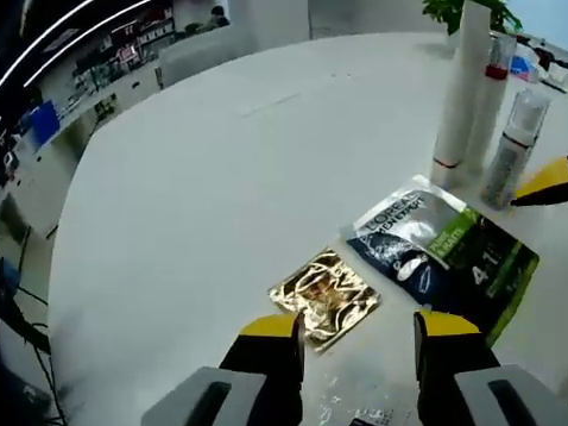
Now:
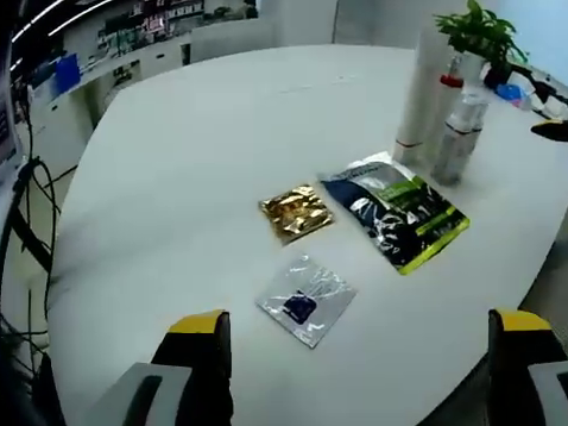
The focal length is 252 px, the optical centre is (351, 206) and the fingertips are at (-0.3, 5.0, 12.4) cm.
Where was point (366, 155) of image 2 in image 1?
[396, 184]
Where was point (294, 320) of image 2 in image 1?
out of view
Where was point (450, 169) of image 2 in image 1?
[507, 189]
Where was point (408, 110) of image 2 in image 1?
[450, 120]
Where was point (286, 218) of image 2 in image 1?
[312, 311]
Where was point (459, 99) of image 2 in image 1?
[513, 98]
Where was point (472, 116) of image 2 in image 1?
[536, 122]
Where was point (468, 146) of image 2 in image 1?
[527, 158]
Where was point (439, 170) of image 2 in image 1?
[493, 192]
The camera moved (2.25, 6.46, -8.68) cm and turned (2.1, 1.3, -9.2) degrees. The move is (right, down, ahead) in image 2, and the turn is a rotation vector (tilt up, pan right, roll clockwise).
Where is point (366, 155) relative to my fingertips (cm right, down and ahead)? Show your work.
Same point in image 1: (396, 184)
Lens distortion: small
Corrected for the turn = (396, 184) rotated by (-2.1, -1.3, 9.2) degrees = (392, 200)
Shift in y = 200 - 155 = 45 px
Pixels from centre = 200 - 206 = -6 px
Depth = (focal length * move down - pixels from centre * move ahead) / shift = (252 * 6.46 - (-6) * (-8.68)) / 45 = (1627.92 - 52.08) / 45 = 1575.84 / 45 = 35.0 cm
Right of the camera = (x - centre x) * depth / focal length = (366 - 351) * 35.0 / 252 = 2.1 cm
Down from the camera = (y - centre y) * depth / focal length = (155 - 206) * 35.0 / 252 = -7.1 cm
Offset = (right, down, depth) - fingertips = (2.1, -7.1, 35.0) - (-0.3, 5.0, 12.4) = (2.4, -12.1, 22.6) cm
Would the fingertips close on that exact spot? no
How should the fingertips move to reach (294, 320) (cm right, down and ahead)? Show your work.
Same point in image 1: out of view, so can't triangulate
Depth: about 17.9 cm
Right of the camera: about -4.5 cm
Down from the camera: about 8.9 cm
Offset = (right, down, depth) - fingertips = (-4.5, 8.9, 17.9) - (-0.3, 5.0, 12.4) = (-4.2, 3.9, 5.5) cm
Would the fingertips close on that exact spot? no
